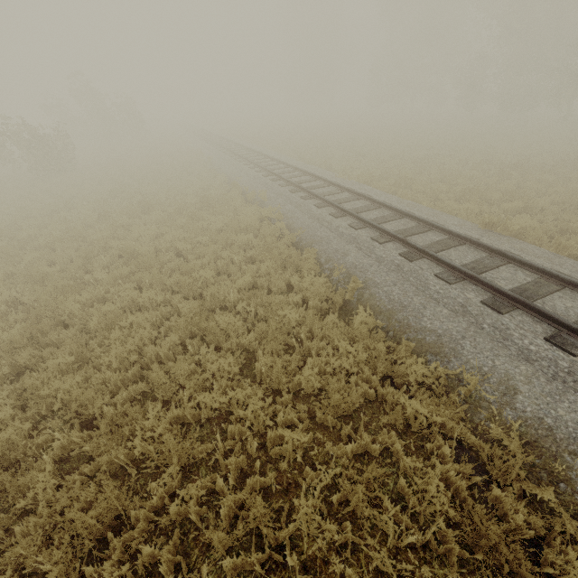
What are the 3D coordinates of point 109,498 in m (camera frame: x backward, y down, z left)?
(-3.62, 2.63, 2.25)

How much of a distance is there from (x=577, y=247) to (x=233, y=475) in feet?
35.5

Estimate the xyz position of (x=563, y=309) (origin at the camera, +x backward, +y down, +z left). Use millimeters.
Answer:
(-5734, 403, -5439)

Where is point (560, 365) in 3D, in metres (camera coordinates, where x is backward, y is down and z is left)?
(-4.70, 1.24, -4.42)

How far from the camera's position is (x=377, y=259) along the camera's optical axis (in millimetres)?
8008

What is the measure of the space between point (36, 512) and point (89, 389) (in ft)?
5.53

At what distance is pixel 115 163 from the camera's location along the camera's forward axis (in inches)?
883

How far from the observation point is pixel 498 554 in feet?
9.91

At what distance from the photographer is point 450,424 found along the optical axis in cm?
432

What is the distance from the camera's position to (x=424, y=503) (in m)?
3.44

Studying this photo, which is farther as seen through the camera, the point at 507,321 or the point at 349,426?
the point at 507,321

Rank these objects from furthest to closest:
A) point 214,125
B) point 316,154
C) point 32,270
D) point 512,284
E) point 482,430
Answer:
point 214,125 → point 316,154 → point 32,270 → point 512,284 → point 482,430

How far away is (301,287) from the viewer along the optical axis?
25.4ft

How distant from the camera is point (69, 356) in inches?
235

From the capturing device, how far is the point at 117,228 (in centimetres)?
1177

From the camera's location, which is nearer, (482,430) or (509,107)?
(482,430)

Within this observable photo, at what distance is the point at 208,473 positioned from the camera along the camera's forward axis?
4254 mm

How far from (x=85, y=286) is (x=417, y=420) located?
9.30m

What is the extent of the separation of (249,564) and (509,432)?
12.9 feet

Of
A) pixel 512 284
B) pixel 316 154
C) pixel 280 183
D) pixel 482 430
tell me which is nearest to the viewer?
pixel 482 430

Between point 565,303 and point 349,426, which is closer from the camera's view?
point 349,426
